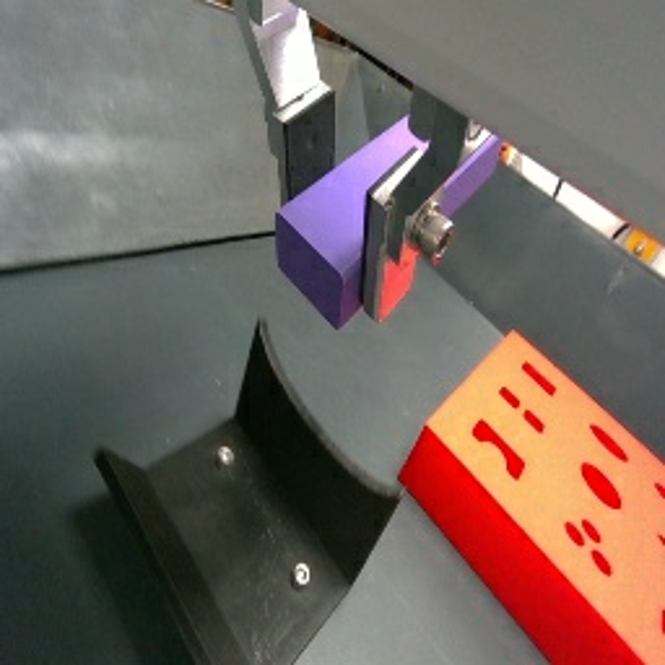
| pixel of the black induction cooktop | Can't see any black induction cooktop. |
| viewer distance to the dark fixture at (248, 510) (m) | 0.254 |
